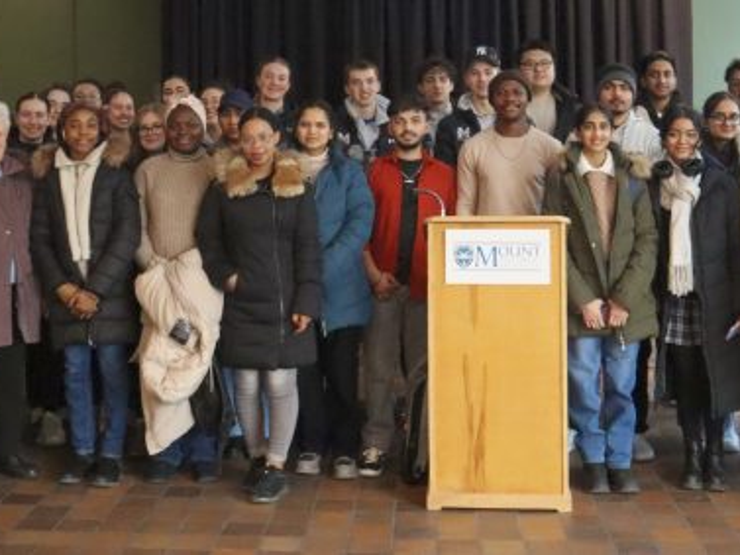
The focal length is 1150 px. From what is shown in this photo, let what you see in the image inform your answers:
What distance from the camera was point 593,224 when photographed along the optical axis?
12.9 feet

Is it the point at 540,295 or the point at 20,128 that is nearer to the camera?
the point at 540,295

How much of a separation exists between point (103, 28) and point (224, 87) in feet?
6.67

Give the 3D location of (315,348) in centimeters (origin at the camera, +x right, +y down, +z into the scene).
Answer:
(-20, 25, 407)

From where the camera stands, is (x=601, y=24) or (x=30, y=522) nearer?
(x=30, y=522)

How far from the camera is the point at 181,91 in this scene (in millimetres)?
5611

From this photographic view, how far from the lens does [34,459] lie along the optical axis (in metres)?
4.58

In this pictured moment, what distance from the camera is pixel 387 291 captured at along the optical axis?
425 centimetres

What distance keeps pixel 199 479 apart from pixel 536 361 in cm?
137

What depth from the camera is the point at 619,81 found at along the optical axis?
15.2ft

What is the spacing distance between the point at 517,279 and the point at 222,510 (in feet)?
4.09

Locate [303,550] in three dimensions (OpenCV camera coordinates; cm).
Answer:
(-20, 81, 342)

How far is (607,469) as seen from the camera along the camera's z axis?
13.6 feet

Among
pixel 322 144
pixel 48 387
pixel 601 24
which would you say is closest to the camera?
pixel 322 144

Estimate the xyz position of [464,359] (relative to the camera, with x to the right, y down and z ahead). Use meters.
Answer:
(0.30, 0.27, 3.73)

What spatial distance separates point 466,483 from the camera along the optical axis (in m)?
3.80

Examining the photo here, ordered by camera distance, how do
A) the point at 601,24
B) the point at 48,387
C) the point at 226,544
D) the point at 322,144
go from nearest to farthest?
the point at 226,544, the point at 322,144, the point at 48,387, the point at 601,24

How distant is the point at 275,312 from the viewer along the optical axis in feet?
12.9

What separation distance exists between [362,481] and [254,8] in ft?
13.7

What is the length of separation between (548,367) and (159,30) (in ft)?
15.9

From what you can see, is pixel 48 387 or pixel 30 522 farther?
pixel 48 387

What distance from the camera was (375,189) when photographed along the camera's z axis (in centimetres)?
433

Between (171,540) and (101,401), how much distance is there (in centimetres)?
142
